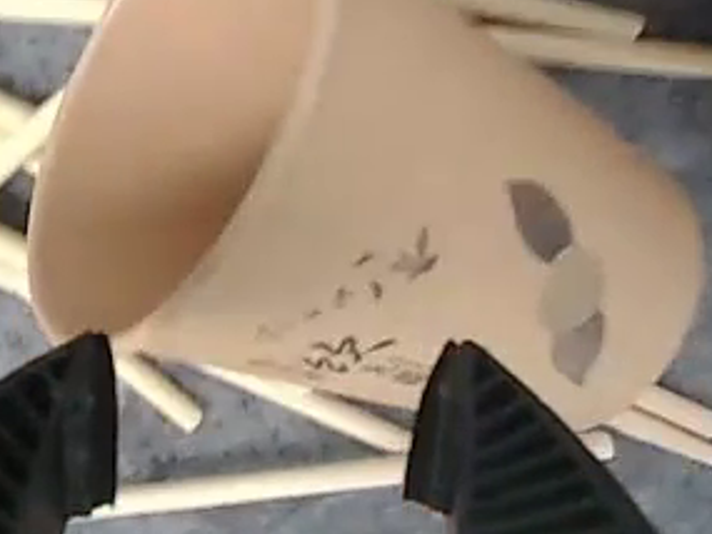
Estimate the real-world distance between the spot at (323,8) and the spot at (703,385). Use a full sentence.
distance from the spot at (323,8) to the spot at (703,385) is roughly 0.150 metres
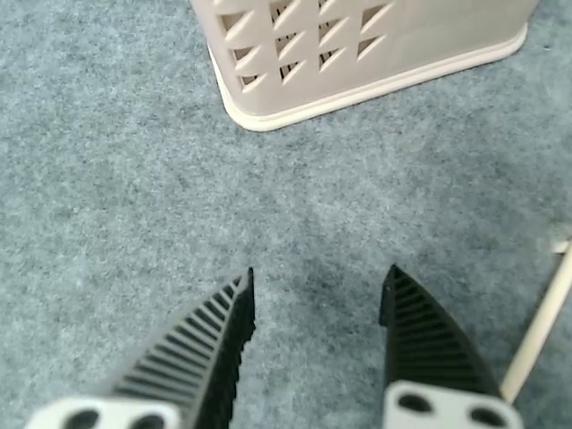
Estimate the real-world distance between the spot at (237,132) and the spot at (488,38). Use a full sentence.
distance from the spot at (237,132) to the spot at (488,38) is roughly 0.110 metres
